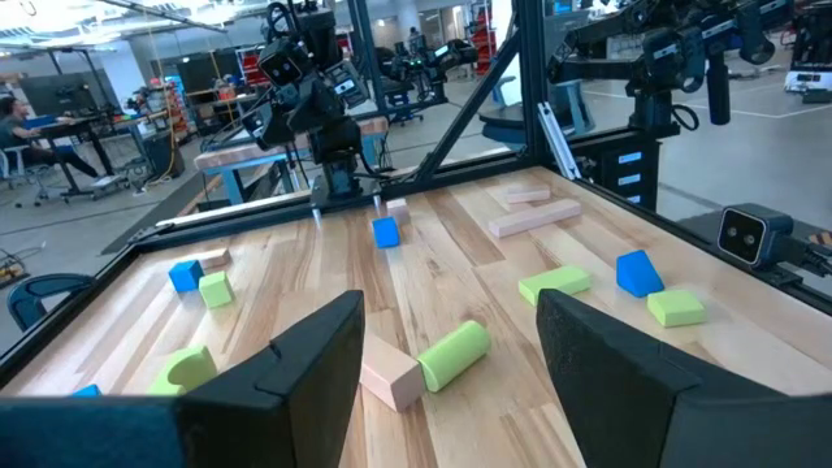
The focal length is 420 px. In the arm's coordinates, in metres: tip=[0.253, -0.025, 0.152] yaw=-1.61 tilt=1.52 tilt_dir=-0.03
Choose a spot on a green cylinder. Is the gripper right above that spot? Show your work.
Green cylinder: at (460, 349)
Going straight down, the gripper lands: below the picture
Offset right in the picture ≈ -0.003 m
Offset up in the picture ≈ 0.172 m
Picture right, in the arm's axes = (cos(yaw), sin(yaw)) = (cos(-1.61), sin(-1.61)) = (-0.039, -0.999)
Picture up, in the arm's axes = (-sin(yaw), cos(yaw)) = (0.999, -0.039)
Move = offset right × picture right + offset up × picture up = -0.003 × (-0.039, -0.999) + 0.172 × (0.999, -0.039) = (0.172, -0.004) m
New position = tip + move = (0.253, -0.025) + (0.172, -0.004) = (0.425, -0.029) m
Length of the move = √(0.172² + (-0.004)²) = 0.172 m
Lined up (within 0.02 m)? 0.172 ≥ 0.02, so no
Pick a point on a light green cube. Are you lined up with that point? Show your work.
Light green cube: at (567, 278)
Going straight down, the gripper lands: below the picture
Offset right in the picture ≈ 0.107 m
Offset up in the picture ≈ 0.261 m
Picture right, in the arm's axes = (cos(yaw), sin(yaw)) = (cos(-1.61), sin(-1.61)) = (-0.039, -0.999)
Picture up, in the arm's axes = (-sin(yaw), cos(yaw)) = (0.999, -0.039)
Move = offset right × picture right + offset up × picture up = 0.107 × (-0.039, -0.999) + 0.261 × (0.999, -0.039) = (0.257, -0.117) m
New position = tip + move = (0.253, -0.025) + (0.257, -0.117) = (0.510, -0.142) m
Length of the move = √(0.257² + (-0.117)²) = 0.282 m
Lined up (within 0.02 m)? 0.282 ≥ 0.02, so no
